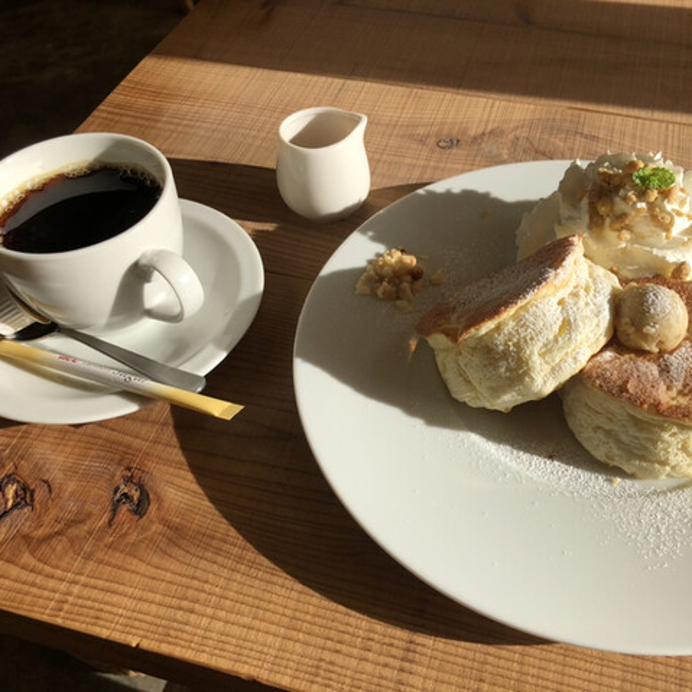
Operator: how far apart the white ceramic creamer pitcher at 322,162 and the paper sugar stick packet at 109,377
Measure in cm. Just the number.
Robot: 15.4
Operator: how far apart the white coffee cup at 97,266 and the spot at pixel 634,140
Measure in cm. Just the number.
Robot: 31.9
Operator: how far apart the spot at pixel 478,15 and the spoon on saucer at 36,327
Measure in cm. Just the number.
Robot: 38.0
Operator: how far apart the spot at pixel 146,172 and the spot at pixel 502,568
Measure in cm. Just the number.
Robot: 24.9
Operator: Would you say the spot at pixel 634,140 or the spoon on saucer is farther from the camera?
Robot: spot at pixel 634,140
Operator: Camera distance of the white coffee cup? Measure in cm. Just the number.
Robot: 47.1
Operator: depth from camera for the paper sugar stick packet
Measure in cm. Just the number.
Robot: 47.4
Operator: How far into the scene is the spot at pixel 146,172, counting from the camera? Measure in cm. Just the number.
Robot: 51.2
